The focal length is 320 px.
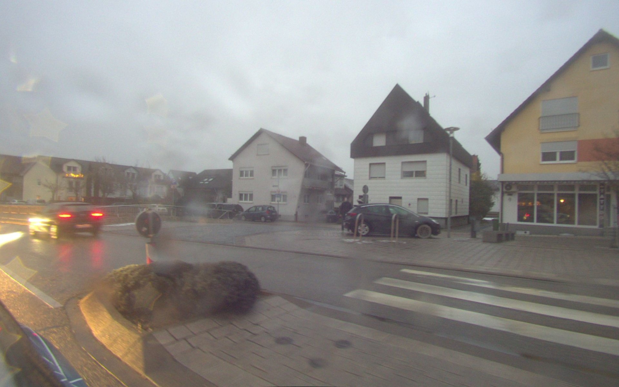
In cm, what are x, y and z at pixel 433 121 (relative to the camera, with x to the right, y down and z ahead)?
(1097, -585, 2744)

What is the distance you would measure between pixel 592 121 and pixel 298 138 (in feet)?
95.5

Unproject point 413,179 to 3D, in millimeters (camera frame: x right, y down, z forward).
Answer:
(9626, -1117, 28366)

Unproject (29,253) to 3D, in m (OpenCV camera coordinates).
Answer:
(-8.20, 1.77, 9.60)

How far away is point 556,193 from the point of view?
2145cm

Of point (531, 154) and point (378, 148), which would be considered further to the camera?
point (378, 148)

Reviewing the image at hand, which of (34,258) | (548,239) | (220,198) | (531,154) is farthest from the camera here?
(220,198)

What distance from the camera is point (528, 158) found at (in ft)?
73.3

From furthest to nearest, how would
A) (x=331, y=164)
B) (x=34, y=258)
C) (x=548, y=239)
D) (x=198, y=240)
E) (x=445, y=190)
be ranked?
(x=331, y=164), (x=445, y=190), (x=548, y=239), (x=198, y=240), (x=34, y=258)

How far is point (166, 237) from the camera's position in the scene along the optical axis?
5.14 m

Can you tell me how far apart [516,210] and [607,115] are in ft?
24.8

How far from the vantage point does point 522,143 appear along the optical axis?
22582 mm

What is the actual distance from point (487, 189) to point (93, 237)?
46075mm

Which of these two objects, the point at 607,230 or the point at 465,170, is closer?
the point at 607,230

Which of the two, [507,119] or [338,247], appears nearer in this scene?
[338,247]

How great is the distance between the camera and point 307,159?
119 ft

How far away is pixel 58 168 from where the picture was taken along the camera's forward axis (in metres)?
58.9

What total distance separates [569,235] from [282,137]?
96.1 feet

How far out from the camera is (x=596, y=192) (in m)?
20.1

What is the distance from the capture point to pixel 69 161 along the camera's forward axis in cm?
6036

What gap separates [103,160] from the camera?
5795 cm

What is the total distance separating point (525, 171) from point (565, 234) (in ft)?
15.1

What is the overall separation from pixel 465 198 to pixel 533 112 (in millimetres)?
13876
